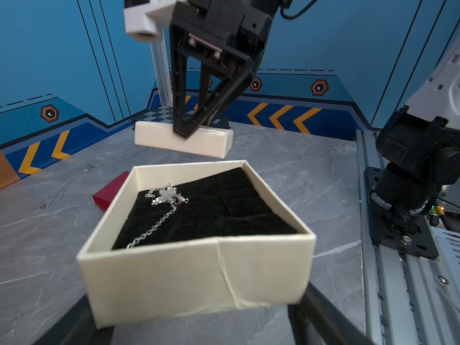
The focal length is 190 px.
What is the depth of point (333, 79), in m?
0.550
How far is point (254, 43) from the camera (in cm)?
15.1
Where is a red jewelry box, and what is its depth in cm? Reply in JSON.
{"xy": [103, 197], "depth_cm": 35.6}
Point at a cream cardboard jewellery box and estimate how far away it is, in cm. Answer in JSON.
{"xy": [212, 274], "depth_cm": 6.3}
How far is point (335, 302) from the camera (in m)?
0.231
